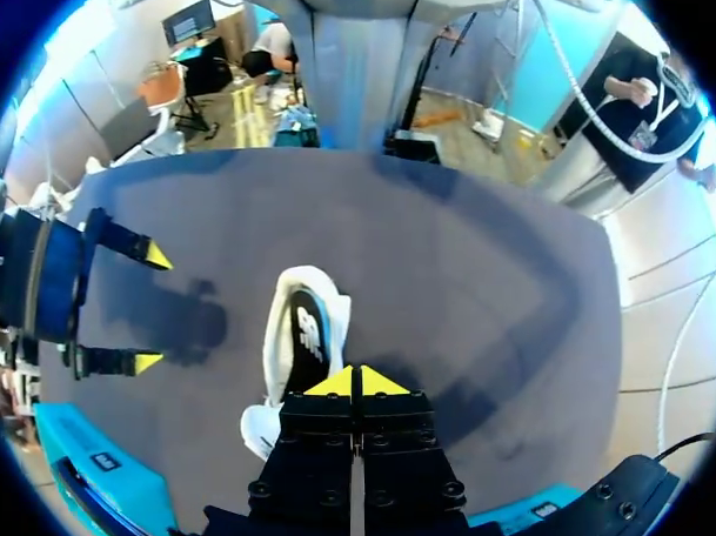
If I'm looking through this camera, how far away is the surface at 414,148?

about 97.4 cm

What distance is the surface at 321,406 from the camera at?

about 6.8 cm

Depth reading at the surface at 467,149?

about 149.1 cm

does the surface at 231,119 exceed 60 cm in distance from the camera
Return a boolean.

true

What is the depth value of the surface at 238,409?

about 27.6 cm

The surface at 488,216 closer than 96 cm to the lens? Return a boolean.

true

